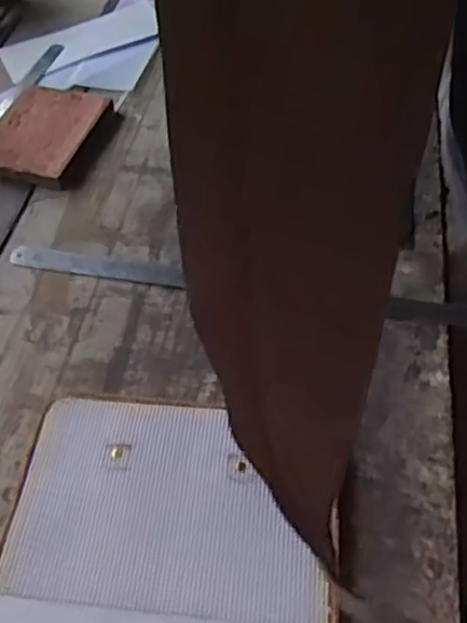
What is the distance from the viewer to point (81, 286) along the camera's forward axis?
2.600 feet

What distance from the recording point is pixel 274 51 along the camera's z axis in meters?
0.579

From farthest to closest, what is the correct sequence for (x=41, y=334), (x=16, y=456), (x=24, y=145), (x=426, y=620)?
(x=24, y=145) → (x=41, y=334) → (x=16, y=456) → (x=426, y=620)

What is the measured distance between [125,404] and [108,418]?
0.023 metres

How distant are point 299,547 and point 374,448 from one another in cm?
11.8

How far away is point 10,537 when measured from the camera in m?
0.601

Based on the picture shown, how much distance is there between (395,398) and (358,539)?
0.161 m

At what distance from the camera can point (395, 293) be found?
2.532ft

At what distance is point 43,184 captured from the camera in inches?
35.59

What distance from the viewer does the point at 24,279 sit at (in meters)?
0.806

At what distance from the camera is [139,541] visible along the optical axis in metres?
0.596

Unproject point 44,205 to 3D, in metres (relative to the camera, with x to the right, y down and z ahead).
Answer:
(-0.252, -0.142, 0.892)

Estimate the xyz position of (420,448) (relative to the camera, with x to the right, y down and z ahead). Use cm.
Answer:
(17.6, 12.7, 66.4)

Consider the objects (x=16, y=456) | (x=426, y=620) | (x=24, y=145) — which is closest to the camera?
(x=426, y=620)

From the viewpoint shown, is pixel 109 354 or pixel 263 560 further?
pixel 109 354

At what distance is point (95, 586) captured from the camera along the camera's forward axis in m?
0.578

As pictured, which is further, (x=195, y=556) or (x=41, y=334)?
(x=41, y=334)

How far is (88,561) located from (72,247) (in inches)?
15.03

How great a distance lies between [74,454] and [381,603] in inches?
11.40

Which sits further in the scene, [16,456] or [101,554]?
[16,456]

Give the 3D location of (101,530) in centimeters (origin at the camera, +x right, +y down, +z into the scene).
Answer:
(-11.3, 18.5, 60.2)

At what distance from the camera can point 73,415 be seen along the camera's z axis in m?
0.667

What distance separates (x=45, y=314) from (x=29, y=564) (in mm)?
280
